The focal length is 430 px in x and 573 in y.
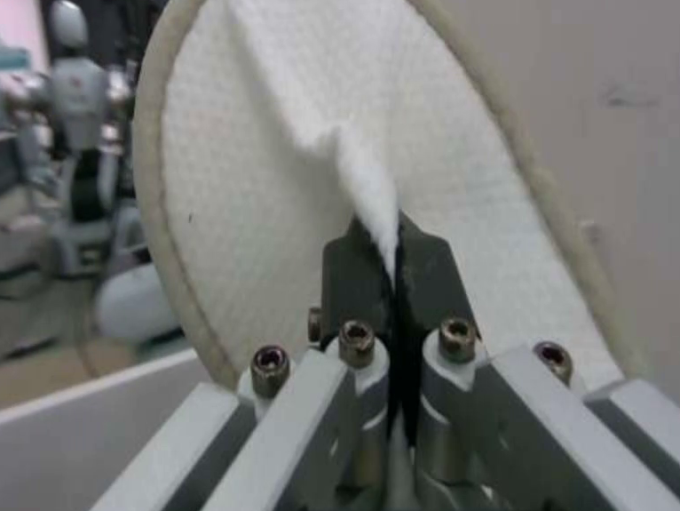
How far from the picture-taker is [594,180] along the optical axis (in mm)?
1135

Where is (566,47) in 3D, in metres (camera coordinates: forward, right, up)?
(1.154, 0.620, 0.426)

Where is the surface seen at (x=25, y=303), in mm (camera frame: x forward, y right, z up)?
(2061, -1507, -171)

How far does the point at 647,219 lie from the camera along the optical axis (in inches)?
40.43

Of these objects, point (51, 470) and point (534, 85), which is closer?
point (51, 470)

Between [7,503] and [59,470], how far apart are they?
0.068m

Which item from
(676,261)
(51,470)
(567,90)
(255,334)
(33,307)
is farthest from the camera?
(33,307)

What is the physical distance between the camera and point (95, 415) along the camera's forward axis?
66.4cm

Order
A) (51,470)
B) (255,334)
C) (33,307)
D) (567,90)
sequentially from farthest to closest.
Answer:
(33,307), (567,90), (51,470), (255,334)

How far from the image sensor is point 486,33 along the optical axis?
139.1 cm

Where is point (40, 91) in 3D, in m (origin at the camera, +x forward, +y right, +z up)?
(2.241, -1.586, 0.650)

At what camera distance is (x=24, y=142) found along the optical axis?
2.313 metres

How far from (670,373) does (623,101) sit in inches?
19.73

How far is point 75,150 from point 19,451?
209.8cm

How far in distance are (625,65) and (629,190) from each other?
0.750 ft

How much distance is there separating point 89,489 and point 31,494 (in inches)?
2.92

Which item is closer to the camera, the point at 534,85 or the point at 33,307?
the point at 534,85

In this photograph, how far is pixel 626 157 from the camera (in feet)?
3.451

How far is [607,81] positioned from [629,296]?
411 mm

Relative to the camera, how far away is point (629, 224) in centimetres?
106.6

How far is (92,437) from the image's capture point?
2.191 ft

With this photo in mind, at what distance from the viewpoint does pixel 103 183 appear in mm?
2231

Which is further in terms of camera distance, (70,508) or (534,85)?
(534,85)
